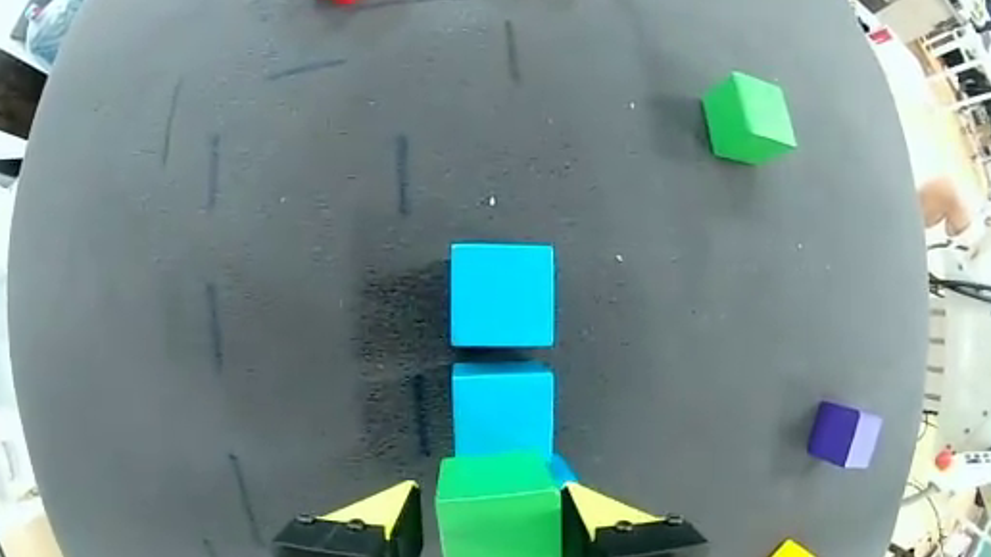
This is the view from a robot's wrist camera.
Direction in the image for moving the green cube near 498,500 to the blue cube near 502,283? Answer up or down. -> up
Hey, can you tell me if the blue cube near 502,283 is wider than 1.9 in? Reply YES or NO. -> NO
